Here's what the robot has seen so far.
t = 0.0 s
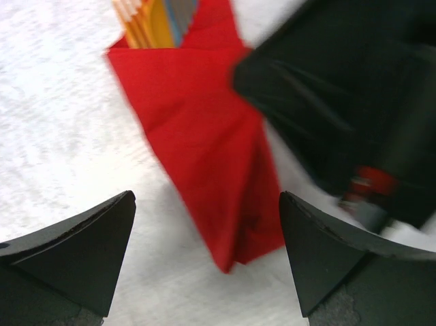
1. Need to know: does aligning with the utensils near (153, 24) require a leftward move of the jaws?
yes
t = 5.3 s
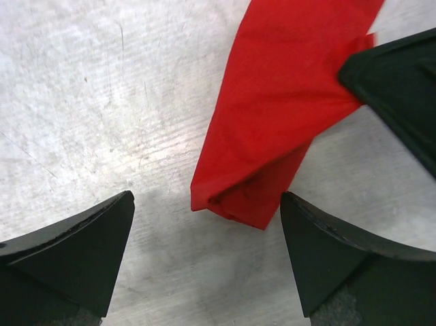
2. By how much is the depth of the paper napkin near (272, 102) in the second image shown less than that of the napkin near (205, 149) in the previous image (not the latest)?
0.025m
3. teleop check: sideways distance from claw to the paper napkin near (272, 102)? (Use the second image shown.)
right: 0.035m
